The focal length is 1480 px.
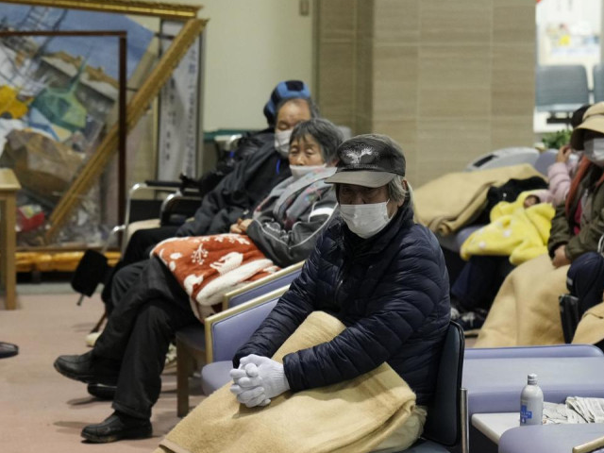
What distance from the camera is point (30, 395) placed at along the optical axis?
6.68 meters

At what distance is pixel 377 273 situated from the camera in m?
4.23

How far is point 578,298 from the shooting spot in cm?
620

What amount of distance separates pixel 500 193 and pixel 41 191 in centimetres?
294

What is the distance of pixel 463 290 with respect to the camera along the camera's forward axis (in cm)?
781

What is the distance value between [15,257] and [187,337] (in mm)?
3191

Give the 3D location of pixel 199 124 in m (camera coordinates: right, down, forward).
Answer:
(-0.68, -0.68, 9.86)

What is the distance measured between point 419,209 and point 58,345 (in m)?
2.23

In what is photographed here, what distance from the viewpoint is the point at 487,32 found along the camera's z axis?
32.7ft

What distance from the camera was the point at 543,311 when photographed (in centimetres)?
648

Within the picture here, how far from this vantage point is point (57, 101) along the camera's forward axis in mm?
9279

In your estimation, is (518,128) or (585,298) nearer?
(585,298)

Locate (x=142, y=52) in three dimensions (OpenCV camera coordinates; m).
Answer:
(-1.04, -1.13, 9.60)

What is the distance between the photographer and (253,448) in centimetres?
396

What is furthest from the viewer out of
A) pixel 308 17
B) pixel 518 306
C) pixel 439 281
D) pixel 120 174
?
pixel 308 17

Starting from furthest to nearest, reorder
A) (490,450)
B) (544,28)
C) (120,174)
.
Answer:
(544,28)
(120,174)
(490,450)

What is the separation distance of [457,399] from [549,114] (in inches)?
379

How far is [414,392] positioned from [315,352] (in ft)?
1.06

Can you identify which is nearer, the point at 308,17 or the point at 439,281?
the point at 439,281

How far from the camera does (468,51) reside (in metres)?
9.94

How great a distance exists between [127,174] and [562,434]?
18.5 ft

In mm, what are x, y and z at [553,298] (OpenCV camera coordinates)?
(1085, 313, 6484)

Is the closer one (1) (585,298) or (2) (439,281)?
(2) (439,281)
